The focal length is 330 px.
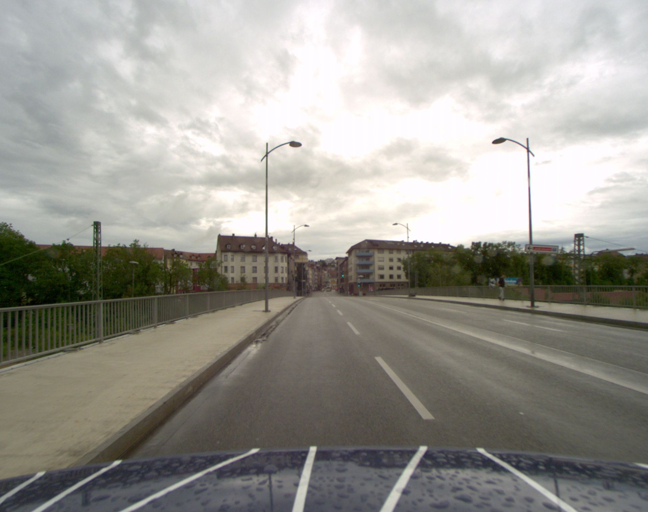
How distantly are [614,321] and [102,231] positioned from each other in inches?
1238

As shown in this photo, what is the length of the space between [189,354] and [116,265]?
75.7 m

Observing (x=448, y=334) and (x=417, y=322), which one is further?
(x=417, y=322)

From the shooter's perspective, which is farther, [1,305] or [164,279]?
[164,279]

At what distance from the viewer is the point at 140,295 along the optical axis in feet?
204

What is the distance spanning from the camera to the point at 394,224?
1534 inches

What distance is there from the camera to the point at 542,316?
586 inches

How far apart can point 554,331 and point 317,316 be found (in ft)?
29.9

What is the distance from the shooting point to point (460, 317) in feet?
46.9

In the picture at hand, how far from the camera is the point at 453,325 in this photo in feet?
37.6

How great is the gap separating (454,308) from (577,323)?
6.45 m

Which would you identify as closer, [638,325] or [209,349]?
[209,349]

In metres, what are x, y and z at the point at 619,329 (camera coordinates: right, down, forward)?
(9.87, 2.50, 11.07)

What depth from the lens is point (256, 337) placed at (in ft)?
31.7

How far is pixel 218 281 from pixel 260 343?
227 feet

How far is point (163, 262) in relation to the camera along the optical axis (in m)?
74.4

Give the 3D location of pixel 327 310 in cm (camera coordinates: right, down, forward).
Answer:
(15, 320, 1865)

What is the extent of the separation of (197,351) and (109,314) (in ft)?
7.72

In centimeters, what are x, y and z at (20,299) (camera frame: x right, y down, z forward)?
(-5645, 812, 5823)

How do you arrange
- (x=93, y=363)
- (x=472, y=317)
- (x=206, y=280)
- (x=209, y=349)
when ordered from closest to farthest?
(x=93, y=363) → (x=209, y=349) → (x=472, y=317) → (x=206, y=280)

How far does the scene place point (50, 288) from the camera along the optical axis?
2267 inches

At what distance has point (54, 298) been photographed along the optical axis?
5688cm

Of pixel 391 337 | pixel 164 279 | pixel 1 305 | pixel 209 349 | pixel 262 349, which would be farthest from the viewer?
pixel 164 279
